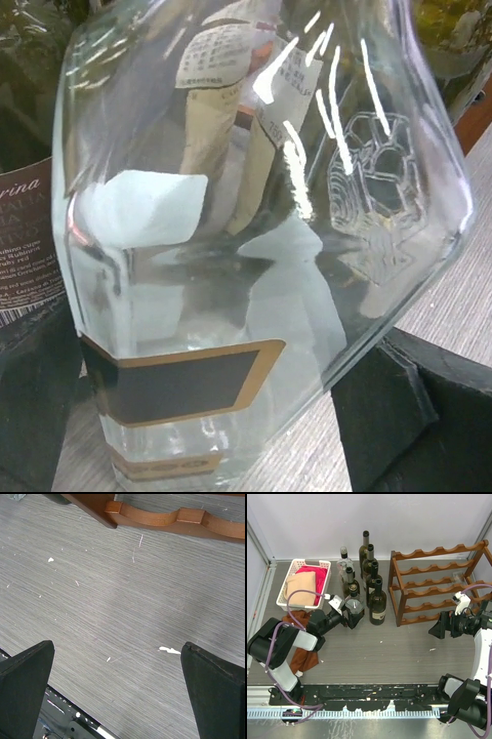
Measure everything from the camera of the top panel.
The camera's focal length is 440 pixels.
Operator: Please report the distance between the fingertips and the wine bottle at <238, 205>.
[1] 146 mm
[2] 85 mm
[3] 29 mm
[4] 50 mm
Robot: 2
